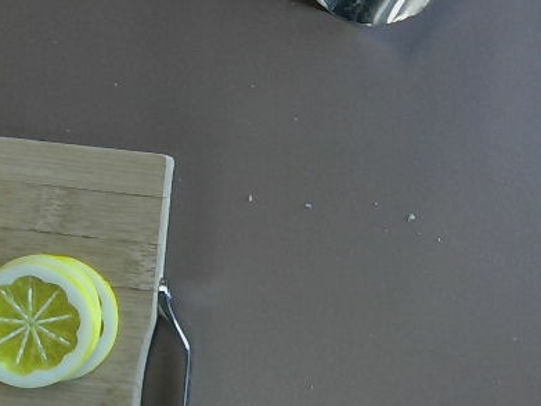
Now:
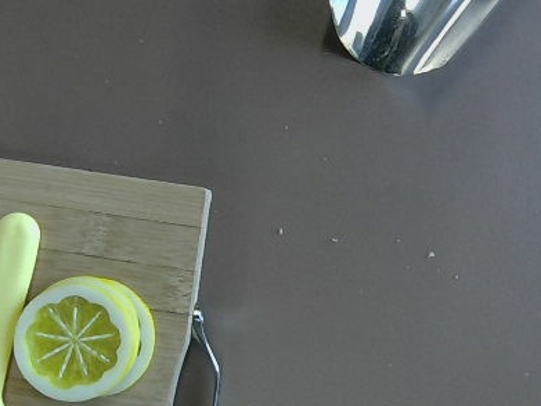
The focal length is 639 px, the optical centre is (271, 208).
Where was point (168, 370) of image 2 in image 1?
[134, 350]
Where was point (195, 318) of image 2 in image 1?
[161, 294]
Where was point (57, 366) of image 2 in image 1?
[13, 351]
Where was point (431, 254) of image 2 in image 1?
[410, 216]
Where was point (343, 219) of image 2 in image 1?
[317, 183]
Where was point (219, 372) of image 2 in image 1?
[189, 349]
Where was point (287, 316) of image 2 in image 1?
[260, 288]
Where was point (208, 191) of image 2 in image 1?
[169, 158]
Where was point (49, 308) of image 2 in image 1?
[1, 289]
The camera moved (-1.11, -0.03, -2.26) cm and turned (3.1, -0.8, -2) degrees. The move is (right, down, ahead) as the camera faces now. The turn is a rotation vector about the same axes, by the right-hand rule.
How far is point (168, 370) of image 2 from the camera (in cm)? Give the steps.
Match in image 1: (134, 350)
Lens distortion: small
With the camera's turn undone = (134, 350) rotated by (-3.1, 0.8, 2) degrees = (136, 381)
Shift in x = 136 - 168 = -32 px
Pixels from centre = 136 - 271 = -135 px
Depth = (focal length * move right - pixels from centre * move ahead) / shift = (639 * (-1.11) - (-135) * (-2.26)) / (-32) = (-709.29 - 305.1) / (-32) = -1014.39 / (-32) = 31.7 cm
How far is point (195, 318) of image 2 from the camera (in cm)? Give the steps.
Match in image 1: (161, 294)
Lens distortion: small
With the camera's turn undone = (161, 294) rotated by (-3.1, 0.8, 2) degrees = (166, 325)
Shift in x = 166 - 195 = -29 px
Pixels from centre = 166 - 271 = -105 px
Depth = (focal length * move right - pixels from centre * move ahead) / shift = (639 * (-1.11) - (-105) * (-2.26)) / (-29) = (-709.29 - 237.3) / (-29) = -946.59 / (-29) = 32.6 cm
